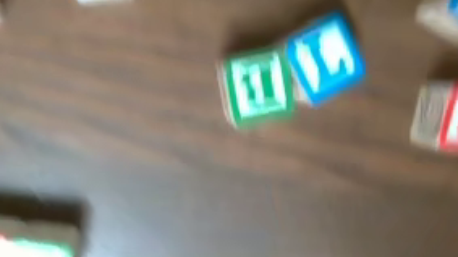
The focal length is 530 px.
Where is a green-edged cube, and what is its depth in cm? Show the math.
Position in the image: (256, 83)
Opposite edges: (250, 51), (263, 120)
Apparent size = sqrt((263 - 250)^2 + (120 - 51)^2) = 70 px
Physical size: about 3.3 cm
Distance from the camera = focal length * physical size / apparent size = 530 * 3.3 / 70 = 25.0 cm
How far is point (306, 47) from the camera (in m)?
0.246
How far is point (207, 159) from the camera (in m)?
0.285
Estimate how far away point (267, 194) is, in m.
0.289
